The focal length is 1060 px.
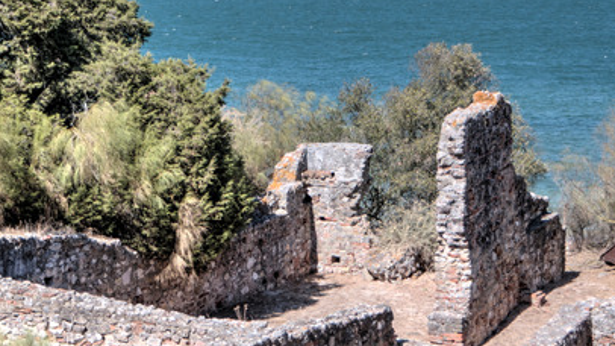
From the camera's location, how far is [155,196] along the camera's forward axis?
54.4 ft

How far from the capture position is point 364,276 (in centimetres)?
2067

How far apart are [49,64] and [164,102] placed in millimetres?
2671

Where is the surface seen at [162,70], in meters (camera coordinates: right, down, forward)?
(-2.41, -1.70, 17.95)

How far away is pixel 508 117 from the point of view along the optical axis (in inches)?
670

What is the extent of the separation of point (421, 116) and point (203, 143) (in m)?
9.20

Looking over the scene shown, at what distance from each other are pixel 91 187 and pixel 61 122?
2.14 m

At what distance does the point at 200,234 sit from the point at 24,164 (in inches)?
114

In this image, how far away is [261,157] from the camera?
24.9 m

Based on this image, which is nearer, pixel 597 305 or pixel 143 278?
pixel 597 305

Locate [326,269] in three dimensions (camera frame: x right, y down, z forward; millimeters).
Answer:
(384, 1944, 21403)

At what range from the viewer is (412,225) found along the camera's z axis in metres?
21.6

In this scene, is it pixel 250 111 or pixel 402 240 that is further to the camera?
pixel 250 111

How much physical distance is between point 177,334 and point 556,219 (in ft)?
33.1

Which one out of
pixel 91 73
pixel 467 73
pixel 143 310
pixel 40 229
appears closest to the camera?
pixel 143 310

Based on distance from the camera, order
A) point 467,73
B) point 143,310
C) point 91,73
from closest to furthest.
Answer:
point 143,310, point 91,73, point 467,73

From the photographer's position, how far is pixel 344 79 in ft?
208

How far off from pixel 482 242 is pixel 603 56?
6300 cm

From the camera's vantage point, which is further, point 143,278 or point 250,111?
point 250,111

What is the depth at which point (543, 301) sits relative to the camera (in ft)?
60.8

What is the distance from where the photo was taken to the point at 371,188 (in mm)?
24519

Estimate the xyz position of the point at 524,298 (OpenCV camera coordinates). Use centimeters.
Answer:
(383, 220, 1851)

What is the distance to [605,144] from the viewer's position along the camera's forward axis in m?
23.1
